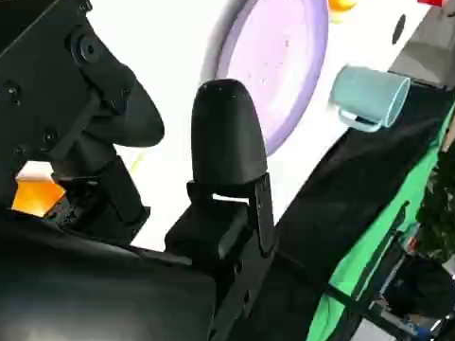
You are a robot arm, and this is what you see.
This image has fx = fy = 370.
the teal mug how wide
Answer in millimetres. Return JSON. -> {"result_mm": 116}
From the purple plate at (279, 53), how far is the teal mug at (368, 96)? Answer in millimetres. Return JSON. -> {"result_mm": 210}
